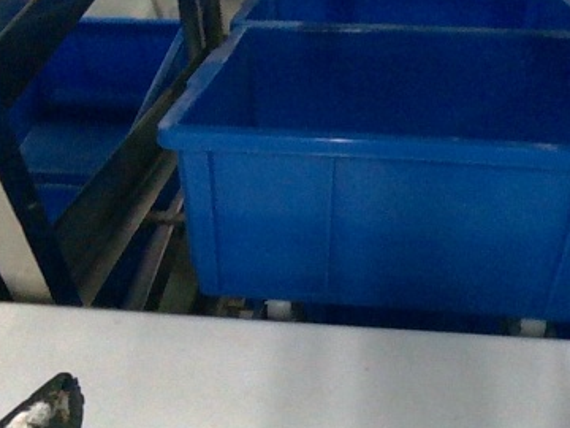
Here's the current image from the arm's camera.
Query: Less than 100 cm from the camera: is that where the spot at pixel (246, 301) is?
A. No B. Yes
Result: B
Query: Give me the range from the camera to the spot at pixel (208, 257).
A. 300.1 cm B. 55.7 cm C. 171.1 cm D. 97.6 cm
Result: B
Query: Which sits in front relative to the camera, the spot at pixel (225, 224) or the spot at pixel (133, 246)?
A. the spot at pixel (133, 246) B. the spot at pixel (225, 224)
Result: B
Query: What distance separates the spot at pixel (395, 333) from the camera?
A. 48.4 cm B. 27.7 cm
Result: A
Query: How far is the spot at pixel (350, 197) from where the picture was taken?
A. 93.2 cm B. 27.8 cm C. 50.9 cm
Result: C
Query: How far from the spot at pixel (246, 301) is the spot at pixel (208, 257)?
A. 1.8 cm B. 6.2 cm C. 2.7 cm D. 4.1 cm
Result: B
